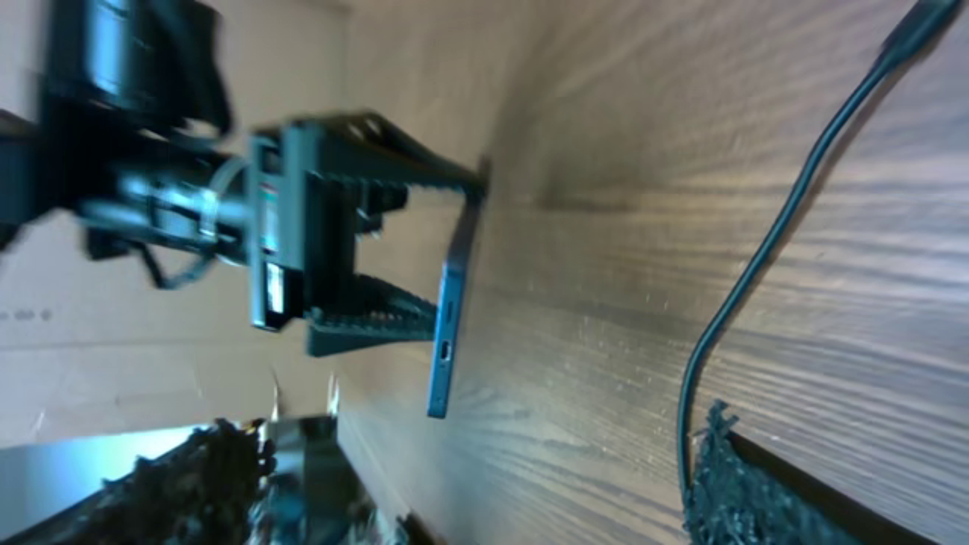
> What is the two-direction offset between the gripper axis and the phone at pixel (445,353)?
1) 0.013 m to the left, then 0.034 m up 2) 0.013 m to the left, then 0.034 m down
2
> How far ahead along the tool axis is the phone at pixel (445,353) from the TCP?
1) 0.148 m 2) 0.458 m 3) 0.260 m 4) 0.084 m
4
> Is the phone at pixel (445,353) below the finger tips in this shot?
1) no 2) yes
1
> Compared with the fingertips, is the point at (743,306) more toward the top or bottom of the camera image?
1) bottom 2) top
2
